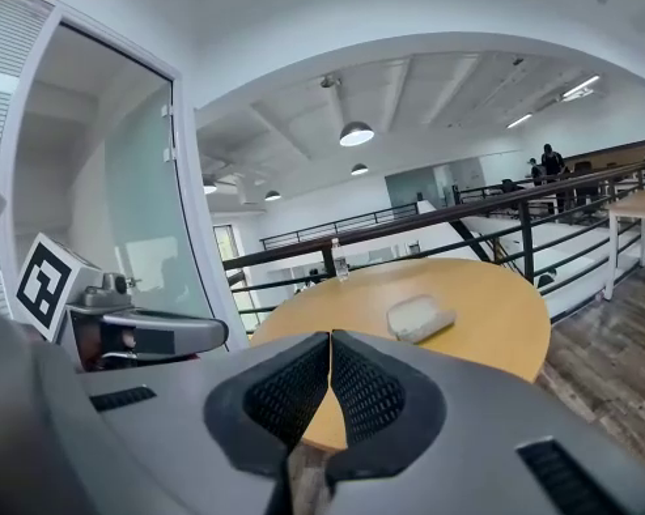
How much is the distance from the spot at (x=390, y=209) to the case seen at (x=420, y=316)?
Around 19.8ft.

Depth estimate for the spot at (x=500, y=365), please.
Around 0.9ft.

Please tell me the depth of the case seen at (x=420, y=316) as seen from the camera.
Around 1.7ft.

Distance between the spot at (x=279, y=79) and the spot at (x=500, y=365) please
Around 5.7ft.

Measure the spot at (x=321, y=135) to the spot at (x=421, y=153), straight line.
Around 10.9ft.

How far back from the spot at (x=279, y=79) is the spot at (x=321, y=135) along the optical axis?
Around 12.1ft.

